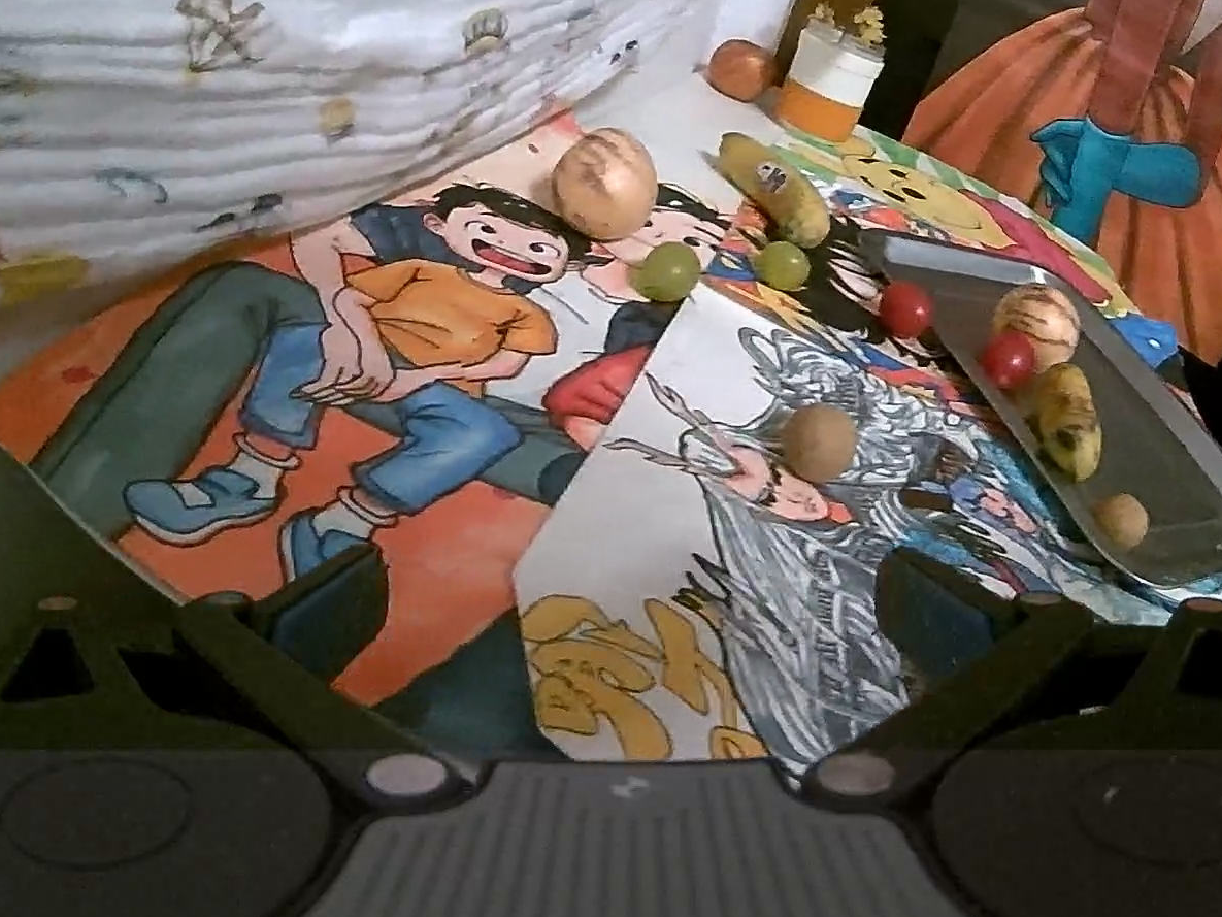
<question>If a robot cleared objects in order of distance from the camera, nearest first, would the tan round fruit at (604,182) be cleared before the orange-and-white jar?</question>
<answer>yes</answer>
<question>Which way should a wrist camera swing, left or right, to re-center its view from the tan round fruit at (604,182) to the orange-and-white jar?</question>
<answer>right</answer>
<question>Which way would a fan aimed from the orange-and-white jar at the tan round fruit at (604,182) push the air, left or right as seen by the camera?</question>
<answer>left</answer>
<question>In a Cartesian frame with y pointing up over the image, would subtracting the y of the orange-and-white jar from the y of the red tomato at (904,309) give a positive or negative number?</question>
<answer>negative</answer>
